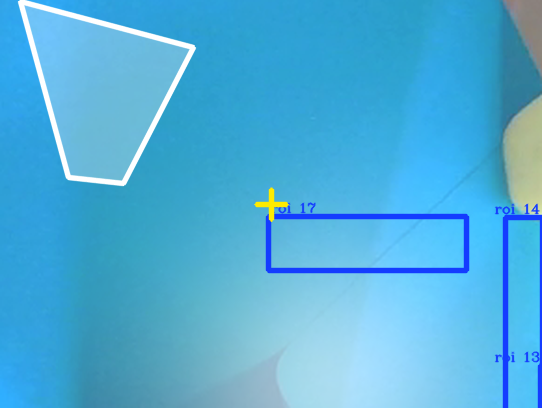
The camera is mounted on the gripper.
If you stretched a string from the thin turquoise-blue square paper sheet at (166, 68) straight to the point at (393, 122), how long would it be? ~3.5 cm
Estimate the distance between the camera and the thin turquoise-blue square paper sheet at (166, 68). ~9.3 cm
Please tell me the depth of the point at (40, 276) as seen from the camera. ~8.4 cm
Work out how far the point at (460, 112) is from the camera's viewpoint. ~11.5 cm
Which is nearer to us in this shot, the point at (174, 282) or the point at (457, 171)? The point at (174, 282)
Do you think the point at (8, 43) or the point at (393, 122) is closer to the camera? The point at (8, 43)
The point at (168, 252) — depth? ~9.1 cm
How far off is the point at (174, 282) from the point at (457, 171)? ~4.9 cm
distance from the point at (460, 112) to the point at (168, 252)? ~5.3 cm
